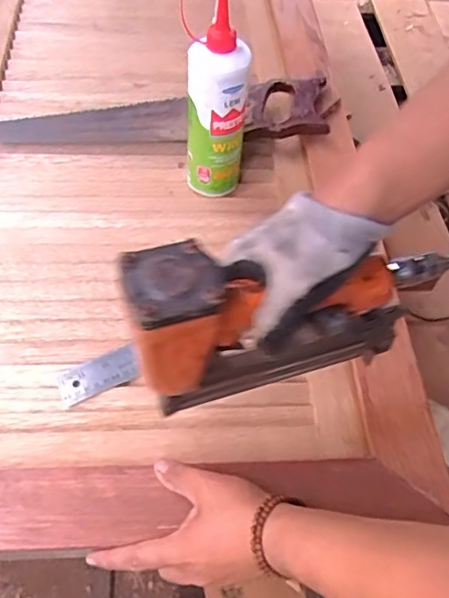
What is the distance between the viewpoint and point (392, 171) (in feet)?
1.211

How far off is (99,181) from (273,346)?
421mm

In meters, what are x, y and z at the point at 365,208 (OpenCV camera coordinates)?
(0.090, -0.058, 0.370)

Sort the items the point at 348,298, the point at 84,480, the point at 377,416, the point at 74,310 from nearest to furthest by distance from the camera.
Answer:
the point at 348,298
the point at 84,480
the point at 377,416
the point at 74,310

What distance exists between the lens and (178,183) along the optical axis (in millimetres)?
732

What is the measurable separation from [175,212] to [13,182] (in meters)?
0.208

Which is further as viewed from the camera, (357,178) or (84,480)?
(84,480)

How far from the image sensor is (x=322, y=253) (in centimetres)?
35.9

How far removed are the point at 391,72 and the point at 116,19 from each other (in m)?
1.057

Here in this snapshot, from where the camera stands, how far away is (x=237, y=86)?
59.3cm

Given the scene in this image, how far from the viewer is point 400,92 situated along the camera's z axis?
168.5 cm

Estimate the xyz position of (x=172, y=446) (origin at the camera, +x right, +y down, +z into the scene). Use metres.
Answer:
(-0.047, 0.135, 0.528)

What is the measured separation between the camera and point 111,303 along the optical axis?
0.623 meters

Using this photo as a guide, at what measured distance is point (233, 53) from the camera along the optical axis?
580 millimetres

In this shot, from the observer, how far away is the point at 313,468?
0.519 metres

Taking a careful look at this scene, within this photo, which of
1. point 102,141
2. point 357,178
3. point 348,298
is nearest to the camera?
point 357,178

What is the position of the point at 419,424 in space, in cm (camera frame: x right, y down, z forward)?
(18.1, 11.6, 54.2)

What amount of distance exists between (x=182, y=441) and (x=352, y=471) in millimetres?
154

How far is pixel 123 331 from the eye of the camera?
23.76 inches

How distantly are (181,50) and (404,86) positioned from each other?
1.039m

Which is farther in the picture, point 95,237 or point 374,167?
point 95,237

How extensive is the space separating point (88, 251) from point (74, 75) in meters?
0.337

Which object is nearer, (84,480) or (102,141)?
(84,480)
